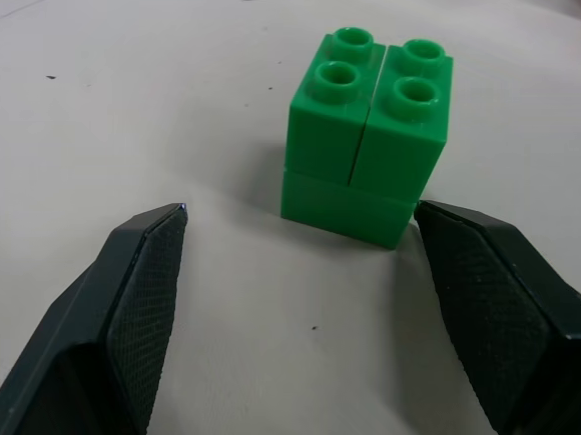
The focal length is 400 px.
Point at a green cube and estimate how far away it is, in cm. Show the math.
Pixel: (331, 104)
Opposite edges: (296, 92), (366, 111)
Size in pixels = sqrt((366 - 296)**2 + (111 - 92)**2) = 73 px
Real size ~ 1.6 cm
Distance = focal length * real size / size in pixels = 400 * 1.6 / 73 = 8.8 cm
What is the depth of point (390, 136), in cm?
8.0
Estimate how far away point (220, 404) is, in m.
0.08
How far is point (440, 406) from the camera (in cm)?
7.8
